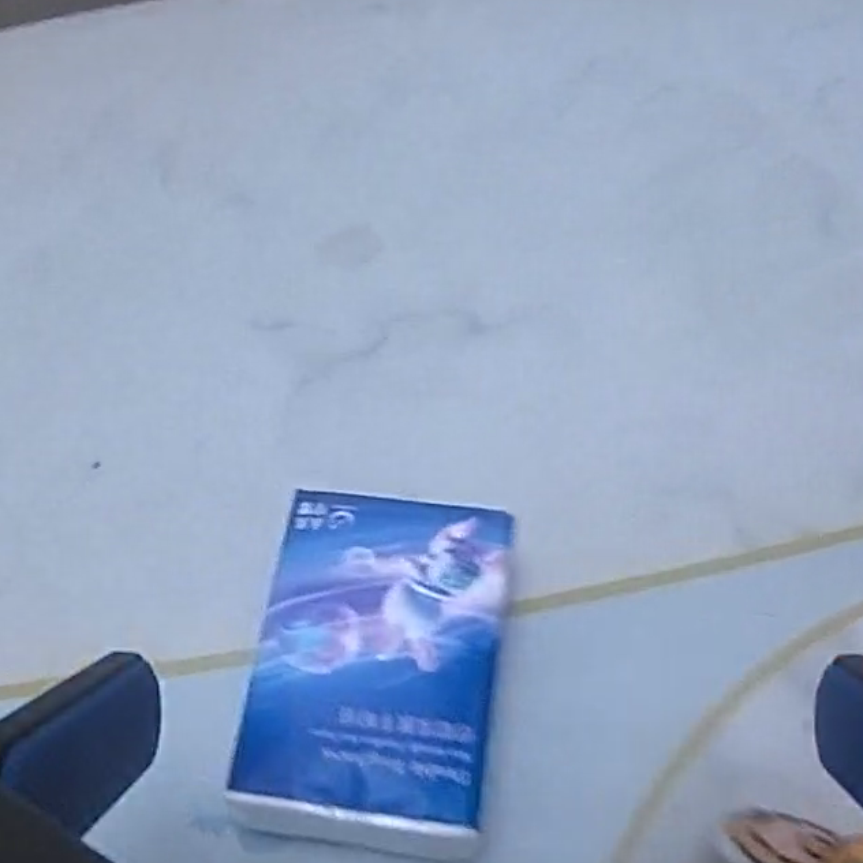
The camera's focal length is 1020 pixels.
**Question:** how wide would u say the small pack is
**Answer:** The small pack is approximately 4.8 cm in width.

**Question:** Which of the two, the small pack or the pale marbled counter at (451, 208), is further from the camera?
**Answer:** Checking the small pack against the pale marbled counter, the farther from the camera turns out to be the pale marbled counter.

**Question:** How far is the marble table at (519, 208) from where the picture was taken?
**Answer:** The range from the camera to the marble table is 31.7 cm.

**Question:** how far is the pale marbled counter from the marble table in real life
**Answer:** The distance from the marble table to the pale marbled counter is 2.1 cm.

